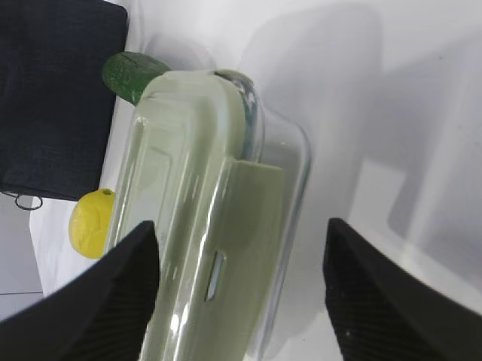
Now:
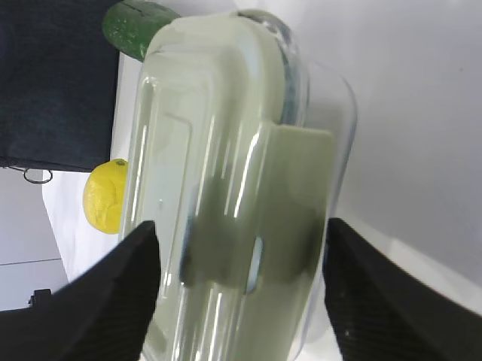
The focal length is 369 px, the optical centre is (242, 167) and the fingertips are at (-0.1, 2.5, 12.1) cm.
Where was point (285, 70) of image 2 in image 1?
[245, 117]
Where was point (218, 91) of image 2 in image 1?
[194, 131]
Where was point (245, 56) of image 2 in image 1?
[215, 104]
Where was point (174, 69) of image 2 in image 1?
[161, 112]
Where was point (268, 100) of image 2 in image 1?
[231, 140]
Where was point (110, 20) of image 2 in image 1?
[109, 68]
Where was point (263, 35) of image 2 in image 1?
[230, 90]
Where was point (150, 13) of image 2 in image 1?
[143, 65]
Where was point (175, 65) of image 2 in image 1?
[163, 109]
